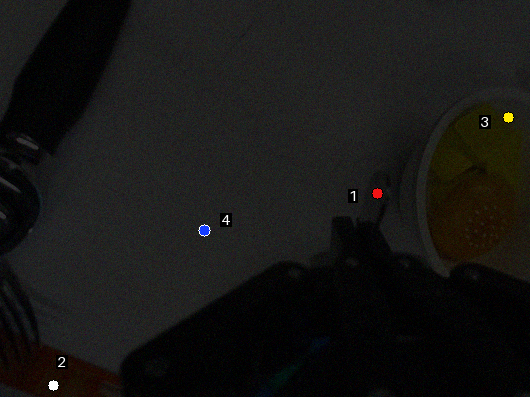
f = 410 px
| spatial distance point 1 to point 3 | 20.1 centimeters. |
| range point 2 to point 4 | 12.6 centimeters. |
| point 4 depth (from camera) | 28.0 centimeters. |
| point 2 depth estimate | 24.4 centimeters. |
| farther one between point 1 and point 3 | Point 3. |
